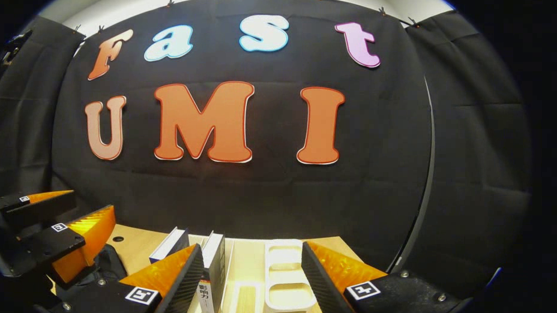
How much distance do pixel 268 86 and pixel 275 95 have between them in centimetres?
4.0

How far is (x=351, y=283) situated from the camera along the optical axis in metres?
0.077

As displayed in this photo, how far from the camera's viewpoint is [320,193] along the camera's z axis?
0.660 meters

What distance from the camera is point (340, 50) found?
0.571 meters

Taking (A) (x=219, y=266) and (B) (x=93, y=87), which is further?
(B) (x=93, y=87)

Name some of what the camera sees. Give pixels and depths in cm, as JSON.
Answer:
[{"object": "white book", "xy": [213, 273], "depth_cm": 25.5}, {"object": "white bookshelf", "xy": [289, 297], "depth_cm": 26.2}]

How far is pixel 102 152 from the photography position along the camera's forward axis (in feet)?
1.768

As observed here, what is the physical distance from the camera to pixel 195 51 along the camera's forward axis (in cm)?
52.2

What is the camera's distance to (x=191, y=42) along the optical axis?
0.515 m

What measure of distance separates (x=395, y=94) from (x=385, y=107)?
0.096 metres

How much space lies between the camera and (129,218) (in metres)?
0.604

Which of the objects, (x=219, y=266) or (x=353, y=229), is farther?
(x=353, y=229)

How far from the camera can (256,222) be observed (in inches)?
26.04

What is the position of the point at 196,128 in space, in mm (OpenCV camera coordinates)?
(-253, -105, 557)

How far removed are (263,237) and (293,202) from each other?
0.206m

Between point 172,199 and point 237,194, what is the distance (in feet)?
0.820

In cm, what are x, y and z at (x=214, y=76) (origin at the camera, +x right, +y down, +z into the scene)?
(-19.2, -29.5, 54.1)
